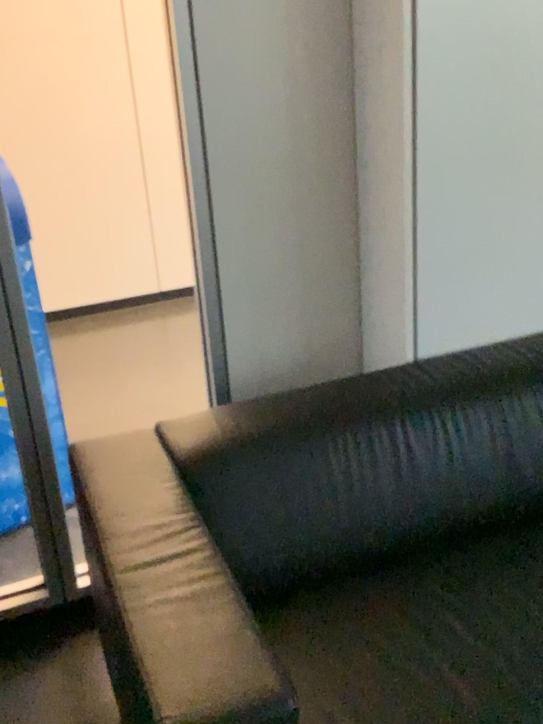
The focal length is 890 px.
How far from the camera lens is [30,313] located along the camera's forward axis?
2.02m

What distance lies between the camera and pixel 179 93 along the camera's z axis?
1.95 metres

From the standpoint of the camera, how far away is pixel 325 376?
2.31 m

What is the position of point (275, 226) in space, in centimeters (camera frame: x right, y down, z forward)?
(1, -32, 212)

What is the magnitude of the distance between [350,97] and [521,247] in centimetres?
53

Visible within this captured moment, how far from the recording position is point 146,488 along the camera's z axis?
1.65m

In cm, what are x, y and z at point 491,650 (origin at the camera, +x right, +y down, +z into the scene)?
(38, 50, 153)

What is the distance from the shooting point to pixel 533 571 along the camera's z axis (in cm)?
174

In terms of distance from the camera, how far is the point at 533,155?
199 centimetres

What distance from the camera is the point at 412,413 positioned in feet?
6.13

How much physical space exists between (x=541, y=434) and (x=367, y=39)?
0.94 meters

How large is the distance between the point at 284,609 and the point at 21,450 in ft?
2.41

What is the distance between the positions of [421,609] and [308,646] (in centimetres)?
23

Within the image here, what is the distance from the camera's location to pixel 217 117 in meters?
1.97

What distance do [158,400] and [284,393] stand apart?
1382mm

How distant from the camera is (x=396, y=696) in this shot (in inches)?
57.0

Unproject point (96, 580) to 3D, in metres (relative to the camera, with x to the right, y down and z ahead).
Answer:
(-0.31, 0.38, 1.59)

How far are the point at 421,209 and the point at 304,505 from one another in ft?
2.29
